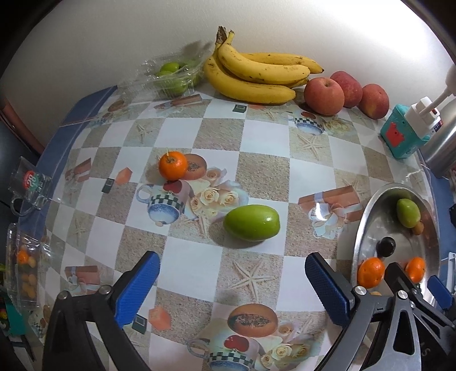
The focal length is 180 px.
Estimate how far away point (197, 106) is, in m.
0.27
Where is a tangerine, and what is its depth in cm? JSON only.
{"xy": [173, 165], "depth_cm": 19.7}
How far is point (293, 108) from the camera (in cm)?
26.4
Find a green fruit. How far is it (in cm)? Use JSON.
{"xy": [251, 223], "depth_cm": 16.3}
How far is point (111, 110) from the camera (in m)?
0.31
